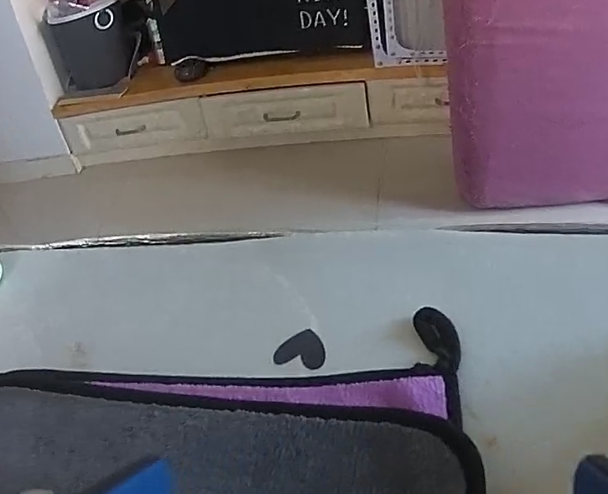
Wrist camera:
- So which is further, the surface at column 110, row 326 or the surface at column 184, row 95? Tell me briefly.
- The surface at column 184, row 95 is further.
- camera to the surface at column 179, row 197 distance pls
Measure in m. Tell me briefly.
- The surface at column 179, row 197 sits about 1.77 m away.
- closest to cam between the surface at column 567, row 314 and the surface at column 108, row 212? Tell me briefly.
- the surface at column 567, row 314
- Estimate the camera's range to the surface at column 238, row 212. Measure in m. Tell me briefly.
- 1.66 m or so.
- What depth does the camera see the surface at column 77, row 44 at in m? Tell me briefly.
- About 1.76 m from the camera.
